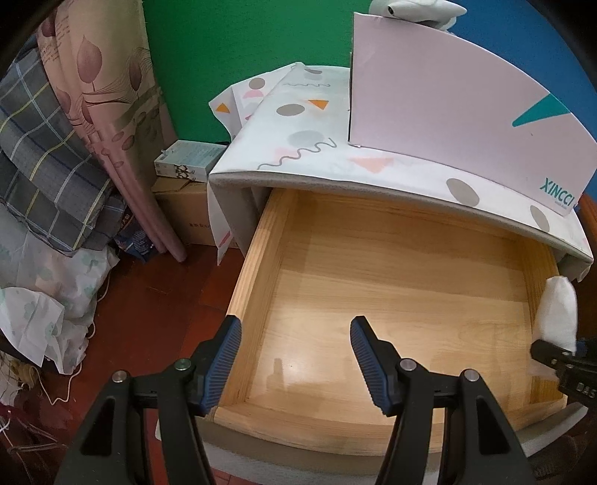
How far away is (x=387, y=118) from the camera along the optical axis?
143mm

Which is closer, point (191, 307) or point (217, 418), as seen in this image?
point (217, 418)

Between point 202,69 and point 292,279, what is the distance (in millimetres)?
547

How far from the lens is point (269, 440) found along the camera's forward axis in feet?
0.40

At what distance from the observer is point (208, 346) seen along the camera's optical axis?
8.7cm

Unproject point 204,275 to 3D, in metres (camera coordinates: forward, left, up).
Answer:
(0.638, 0.267, -0.056)

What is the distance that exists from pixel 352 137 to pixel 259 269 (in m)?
0.14

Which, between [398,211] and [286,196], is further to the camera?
[398,211]

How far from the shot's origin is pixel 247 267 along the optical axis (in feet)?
0.65

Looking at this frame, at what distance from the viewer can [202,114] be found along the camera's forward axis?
0.50 m

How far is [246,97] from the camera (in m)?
0.35

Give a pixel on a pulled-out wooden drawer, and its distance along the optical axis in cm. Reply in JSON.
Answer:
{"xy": [258, 261], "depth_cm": 20.1}

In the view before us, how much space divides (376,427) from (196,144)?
72.3cm

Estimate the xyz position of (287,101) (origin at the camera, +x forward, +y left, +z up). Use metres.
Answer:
(0.232, 0.009, 0.189)

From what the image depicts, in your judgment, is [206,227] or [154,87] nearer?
[154,87]

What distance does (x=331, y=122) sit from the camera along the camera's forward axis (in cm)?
19.7

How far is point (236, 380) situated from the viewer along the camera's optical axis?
0.17 m

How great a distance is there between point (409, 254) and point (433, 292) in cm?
5.9

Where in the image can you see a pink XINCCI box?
(466, 101)
